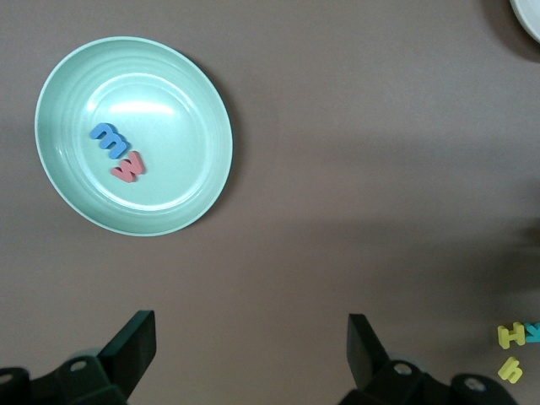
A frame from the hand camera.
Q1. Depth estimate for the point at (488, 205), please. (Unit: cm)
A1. The point at (488, 205) sits about 38.4 centimetres away.

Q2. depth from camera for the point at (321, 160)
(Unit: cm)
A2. Depth: 36.5 centimetres.

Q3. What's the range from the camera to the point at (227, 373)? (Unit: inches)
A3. Depth: 17.2 inches.

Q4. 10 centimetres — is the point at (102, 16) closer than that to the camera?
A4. no

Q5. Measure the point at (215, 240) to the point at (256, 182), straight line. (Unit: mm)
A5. Straight line: 84 millimetres.

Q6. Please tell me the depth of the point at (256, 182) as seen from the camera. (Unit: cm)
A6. 37.0 centimetres from the camera.

